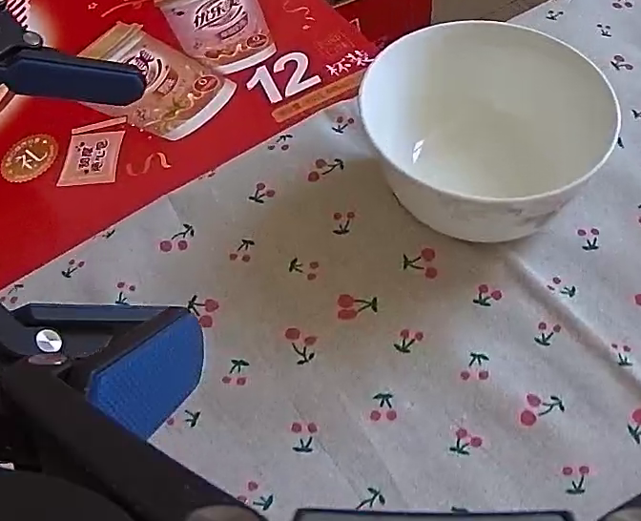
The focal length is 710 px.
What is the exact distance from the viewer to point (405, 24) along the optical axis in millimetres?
802

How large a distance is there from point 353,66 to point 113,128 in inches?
5.98

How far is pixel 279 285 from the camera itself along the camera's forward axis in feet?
1.016

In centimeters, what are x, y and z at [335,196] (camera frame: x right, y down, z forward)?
(0.7, -3.0, 33.1)

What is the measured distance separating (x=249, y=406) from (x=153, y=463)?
20.8cm

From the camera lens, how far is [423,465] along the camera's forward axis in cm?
25.6

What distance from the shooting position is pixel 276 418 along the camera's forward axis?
0.898ft

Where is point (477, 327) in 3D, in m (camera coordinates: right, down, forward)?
(0.063, 0.028, 0.286)

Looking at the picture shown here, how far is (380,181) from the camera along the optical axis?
1.083 feet

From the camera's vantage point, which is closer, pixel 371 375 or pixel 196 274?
pixel 371 375

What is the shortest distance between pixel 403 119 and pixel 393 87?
17mm

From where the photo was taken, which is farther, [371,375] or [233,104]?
[233,104]

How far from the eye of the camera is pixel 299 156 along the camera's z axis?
345 mm

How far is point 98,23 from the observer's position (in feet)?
1.590

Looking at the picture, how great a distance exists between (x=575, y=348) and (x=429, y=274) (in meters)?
0.070

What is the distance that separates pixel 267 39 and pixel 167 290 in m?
0.209

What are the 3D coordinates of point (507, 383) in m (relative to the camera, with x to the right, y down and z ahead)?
(0.072, 0.049, 0.269)

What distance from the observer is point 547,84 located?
306 millimetres

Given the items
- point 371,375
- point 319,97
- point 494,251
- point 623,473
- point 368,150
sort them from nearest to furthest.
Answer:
point 623,473
point 371,375
point 494,251
point 368,150
point 319,97

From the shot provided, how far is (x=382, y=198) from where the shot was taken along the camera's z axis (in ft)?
1.064

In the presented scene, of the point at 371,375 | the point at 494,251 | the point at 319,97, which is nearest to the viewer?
the point at 371,375

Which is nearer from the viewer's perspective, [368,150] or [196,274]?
[196,274]

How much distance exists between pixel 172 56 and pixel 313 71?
100 mm
